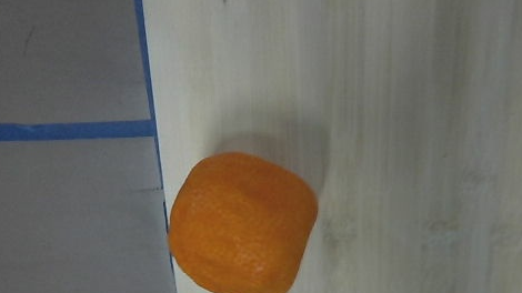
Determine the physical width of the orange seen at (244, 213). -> Around 65 millimetres across.
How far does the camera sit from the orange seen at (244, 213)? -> 231 millimetres, roughly.
